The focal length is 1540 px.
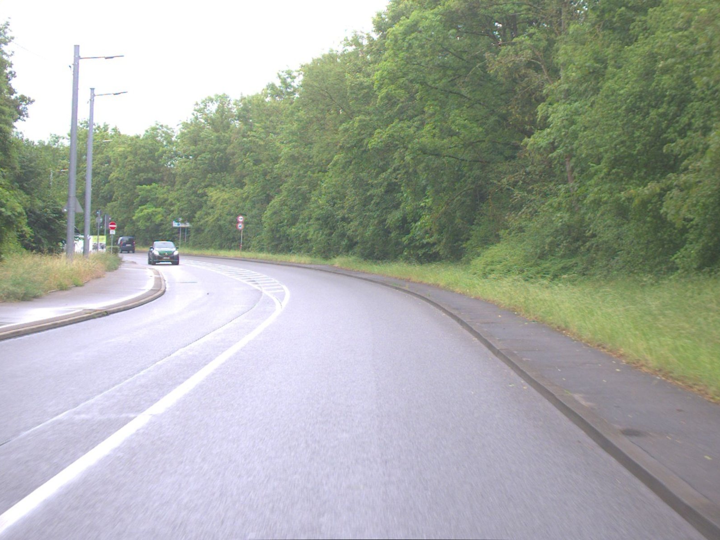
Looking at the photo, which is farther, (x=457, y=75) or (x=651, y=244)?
(x=457, y=75)

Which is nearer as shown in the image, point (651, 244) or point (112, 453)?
point (112, 453)

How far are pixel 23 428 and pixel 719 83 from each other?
16.5 metres

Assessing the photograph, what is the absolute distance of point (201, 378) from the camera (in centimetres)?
1760

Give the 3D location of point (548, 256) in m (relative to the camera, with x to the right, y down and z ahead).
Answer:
(5.61, -0.40, 45.82)

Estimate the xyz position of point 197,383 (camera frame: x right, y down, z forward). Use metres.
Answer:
(-1.79, 1.24, 16.98)

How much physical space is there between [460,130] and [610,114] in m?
33.1

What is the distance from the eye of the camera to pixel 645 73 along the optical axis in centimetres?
3334

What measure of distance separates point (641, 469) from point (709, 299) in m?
17.3

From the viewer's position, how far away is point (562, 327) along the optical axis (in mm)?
25648

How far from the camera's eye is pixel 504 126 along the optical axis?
66102 millimetres

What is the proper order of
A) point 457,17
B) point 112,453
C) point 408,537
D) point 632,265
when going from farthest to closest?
point 457,17 → point 632,265 → point 112,453 → point 408,537

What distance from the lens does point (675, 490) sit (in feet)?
29.9

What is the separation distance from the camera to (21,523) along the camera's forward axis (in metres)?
8.49

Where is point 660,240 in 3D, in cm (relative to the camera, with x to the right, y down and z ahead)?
(679, -68, 3479)

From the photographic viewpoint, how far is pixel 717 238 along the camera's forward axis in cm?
3097

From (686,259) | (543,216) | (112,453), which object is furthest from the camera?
(543,216)

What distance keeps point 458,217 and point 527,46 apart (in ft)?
44.3

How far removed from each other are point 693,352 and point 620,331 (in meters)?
5.16

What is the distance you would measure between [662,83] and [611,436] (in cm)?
2352

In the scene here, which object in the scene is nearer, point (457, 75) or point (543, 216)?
point (543, 216)

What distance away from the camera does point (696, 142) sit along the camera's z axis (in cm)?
3208

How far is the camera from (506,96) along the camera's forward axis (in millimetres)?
59570
